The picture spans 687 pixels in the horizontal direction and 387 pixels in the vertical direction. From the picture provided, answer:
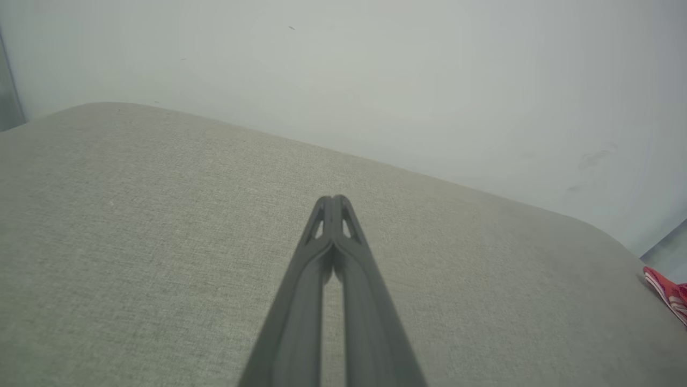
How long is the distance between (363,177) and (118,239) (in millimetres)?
294

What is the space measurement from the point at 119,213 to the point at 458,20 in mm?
624

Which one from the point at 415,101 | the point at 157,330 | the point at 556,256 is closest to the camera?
the point at 157,330

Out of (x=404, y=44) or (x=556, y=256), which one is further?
(x=404, y=44)

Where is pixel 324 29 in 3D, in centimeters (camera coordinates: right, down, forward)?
(-3.8, -30.8, 51.9)

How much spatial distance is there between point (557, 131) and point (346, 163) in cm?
57.8

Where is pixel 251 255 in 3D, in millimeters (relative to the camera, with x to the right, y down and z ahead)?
(-80, 61, 225)

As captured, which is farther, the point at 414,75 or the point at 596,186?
the point at 596,186

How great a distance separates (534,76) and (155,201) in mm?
733

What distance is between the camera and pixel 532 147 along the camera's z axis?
0.664 metres

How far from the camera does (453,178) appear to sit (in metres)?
0.706

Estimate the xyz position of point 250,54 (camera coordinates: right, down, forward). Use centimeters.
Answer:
(-19.4, -26.9, 53.9)

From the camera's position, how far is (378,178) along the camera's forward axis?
0.412m

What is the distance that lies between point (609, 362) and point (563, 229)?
280mm

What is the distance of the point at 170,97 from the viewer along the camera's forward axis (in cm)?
58.3

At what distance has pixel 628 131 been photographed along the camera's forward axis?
2.115 feet

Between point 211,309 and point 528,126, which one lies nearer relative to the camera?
point 211,309

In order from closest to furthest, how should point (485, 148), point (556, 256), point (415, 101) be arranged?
point (556, 256) → point (415, 101) → point (485, 148)

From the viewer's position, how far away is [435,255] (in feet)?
0.965

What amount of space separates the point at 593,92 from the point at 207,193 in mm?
828

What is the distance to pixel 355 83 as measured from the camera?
1.885ft

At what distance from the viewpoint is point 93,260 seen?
18.1cm

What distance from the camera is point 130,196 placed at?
239 millimetres
